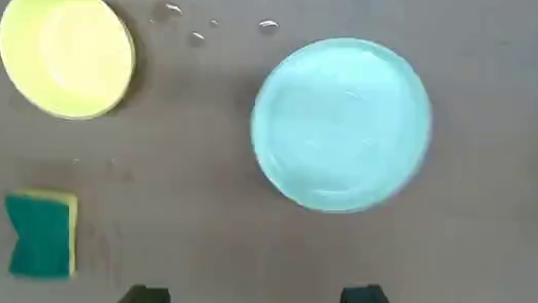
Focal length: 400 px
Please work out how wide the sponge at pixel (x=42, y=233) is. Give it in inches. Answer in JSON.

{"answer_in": 2.5}

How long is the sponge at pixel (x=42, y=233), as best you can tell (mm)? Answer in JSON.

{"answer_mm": 106}

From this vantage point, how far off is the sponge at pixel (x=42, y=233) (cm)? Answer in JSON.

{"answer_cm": 44.7}

